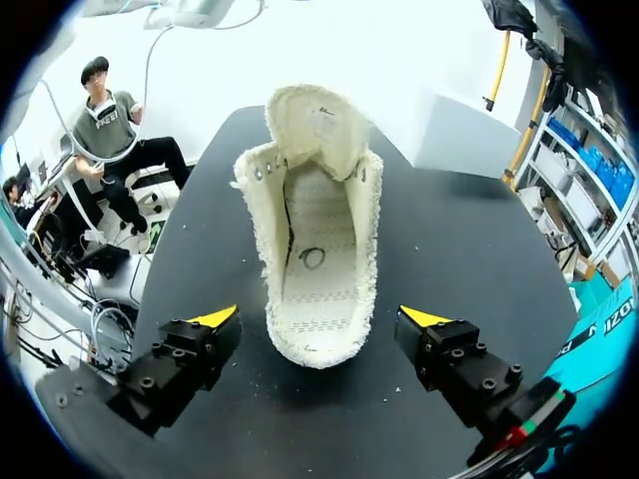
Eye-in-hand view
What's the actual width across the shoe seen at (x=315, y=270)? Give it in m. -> 0.081 metres
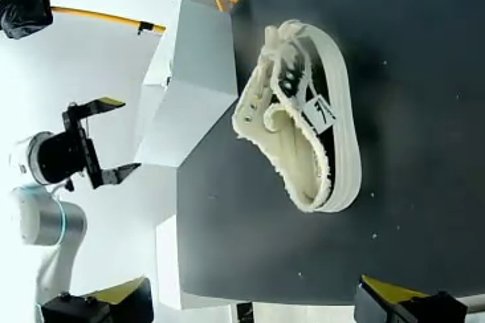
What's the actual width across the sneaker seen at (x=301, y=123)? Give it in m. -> 0.137 metres
